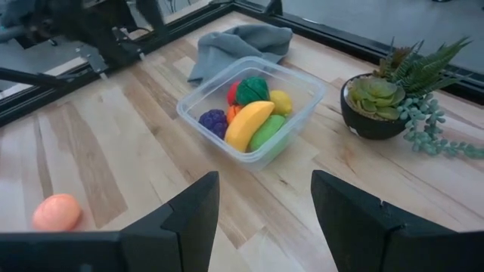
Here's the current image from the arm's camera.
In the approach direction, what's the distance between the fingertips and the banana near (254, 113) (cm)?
22.3 cm
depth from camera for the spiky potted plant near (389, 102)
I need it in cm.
30.2 cm
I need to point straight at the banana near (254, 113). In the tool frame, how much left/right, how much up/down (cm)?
right: 0.4 cm and down: 3.0 cm
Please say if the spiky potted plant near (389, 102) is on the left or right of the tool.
right
